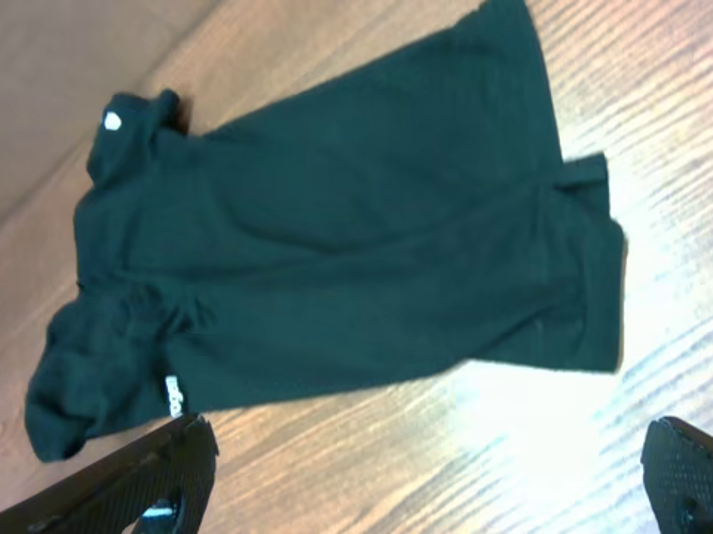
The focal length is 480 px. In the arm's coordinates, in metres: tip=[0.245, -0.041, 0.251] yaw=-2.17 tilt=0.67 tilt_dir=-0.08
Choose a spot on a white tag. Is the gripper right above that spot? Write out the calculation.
White tag: at (176, 398)
Where the gripper would land: (568, 366)
Error right in the image ~ -0.364 m
Error up in the image ~ -0.040 m
Image right, in the arm's axes = (cos(yaw), sin(yaw)) = (cos(-2.17), sin(-2.17)) = (-0.564, -0.826)
Image up, in the arm's axes = (-sin(yaw), cos(yaw)) = (0.826, -0.564)
Move = error right * image right + error up * image up = -0.364 * (-0.564, -0.826) + (-0.040) * (0.826, -0.564) = (0.172, 0.323) m
Goal = tip + move = (0.245, -0.041) + (0.172, 0.323) = (0.417, 0.282) m
Distance to move = sqrt(0.172**2 + 0.323**2) = 0.366 m
Lined up (within 0.02 m)? 0.366 >= 0.02, so no
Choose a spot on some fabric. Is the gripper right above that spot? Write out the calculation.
Fabric: at (348, 244)
Where the gripper would land: (568, 366)
Error right in the image ~ -0.183 m
Error up in the image ~ 0.100 m
Image right, in the arm's axes = (cos(yaw), sin(yaw)) = (cos(-2.17), sin(-2.17)) = (-0.564, -0.826)
Image up, in the arm's axes = (-sin(yaw), cos(yaw)) = (0.826, -0.564)
Move = error right * image right + error up * image up = -0.183 * (-0.564, -0.826) + 0.100 * (0.826, -0.564) = (0.186, 0.095) m
Goal = tip + move = (0.245, -0.041) + (0.186, 0.095) = (0.431, 0.054) m
Distance to move = sqrt(0.186**2 + 0.095**2) = 0.209 m
Lined up (within 0.02 m)? 0.209 >= 0.02, so no
